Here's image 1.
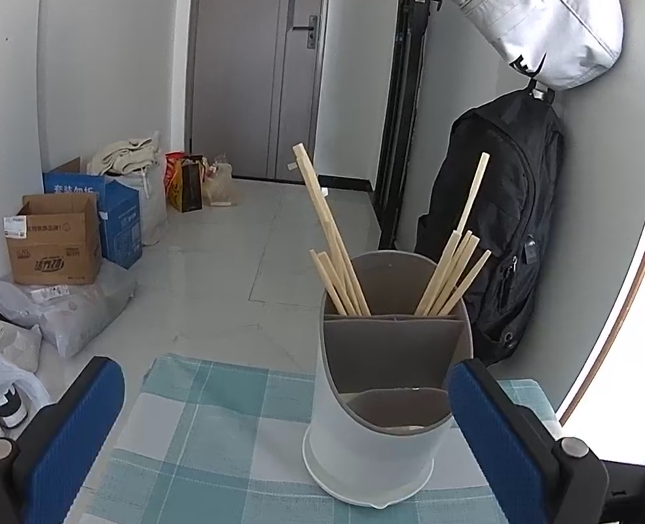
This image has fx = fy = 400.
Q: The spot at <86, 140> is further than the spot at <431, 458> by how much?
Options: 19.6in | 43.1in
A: 43.1in
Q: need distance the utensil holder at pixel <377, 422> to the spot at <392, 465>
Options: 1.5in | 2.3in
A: 1.5in
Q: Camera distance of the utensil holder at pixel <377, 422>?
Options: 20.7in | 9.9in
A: 9.9in
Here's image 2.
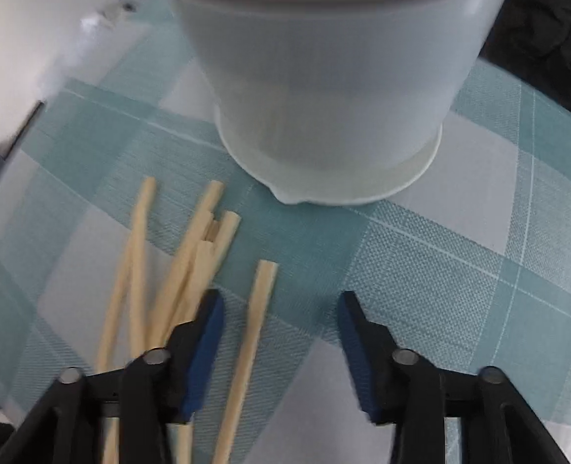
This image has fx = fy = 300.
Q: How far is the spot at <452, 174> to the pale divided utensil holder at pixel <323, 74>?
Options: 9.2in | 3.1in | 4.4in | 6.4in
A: 4.4in
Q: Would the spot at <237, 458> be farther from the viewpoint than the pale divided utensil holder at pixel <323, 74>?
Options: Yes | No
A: Yes
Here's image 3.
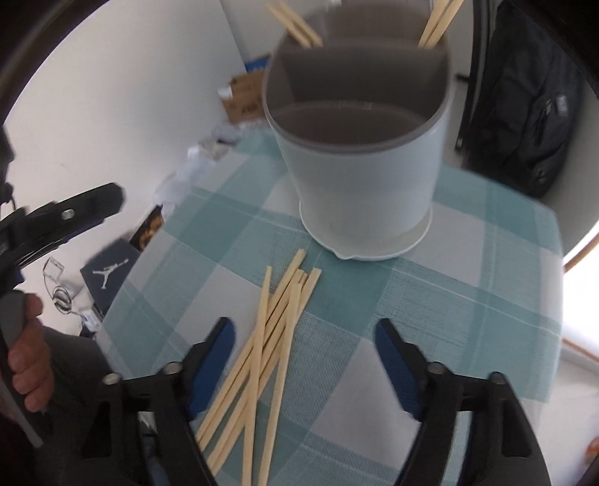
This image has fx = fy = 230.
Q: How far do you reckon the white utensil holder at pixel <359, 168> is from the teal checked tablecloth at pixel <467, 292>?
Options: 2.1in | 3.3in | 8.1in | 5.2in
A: 5.2in
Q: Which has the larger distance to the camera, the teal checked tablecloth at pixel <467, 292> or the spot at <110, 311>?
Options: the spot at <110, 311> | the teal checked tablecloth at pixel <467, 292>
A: the spot at <110, 311>
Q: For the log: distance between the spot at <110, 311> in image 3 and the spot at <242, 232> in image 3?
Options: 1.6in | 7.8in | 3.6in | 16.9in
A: 7.8in
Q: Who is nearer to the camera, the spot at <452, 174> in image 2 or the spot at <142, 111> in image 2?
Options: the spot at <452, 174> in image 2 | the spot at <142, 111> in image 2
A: the spot at <452, 174> in image 2
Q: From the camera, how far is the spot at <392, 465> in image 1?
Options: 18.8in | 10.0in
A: 10.0in
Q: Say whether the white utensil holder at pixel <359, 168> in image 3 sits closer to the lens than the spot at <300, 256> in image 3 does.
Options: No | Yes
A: Yes
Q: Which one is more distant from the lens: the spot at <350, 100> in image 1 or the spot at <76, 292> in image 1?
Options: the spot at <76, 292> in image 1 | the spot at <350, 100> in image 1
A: the spot at <350, 100> in image 1
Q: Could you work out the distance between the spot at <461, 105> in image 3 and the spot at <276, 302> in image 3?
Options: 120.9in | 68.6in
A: 68.6in
